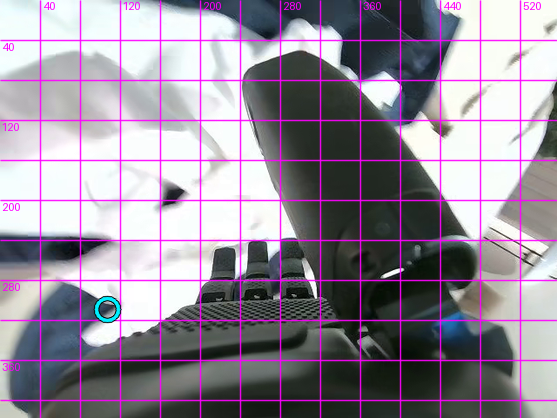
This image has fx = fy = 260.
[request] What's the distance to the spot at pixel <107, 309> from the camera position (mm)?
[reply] around 253 millimetres
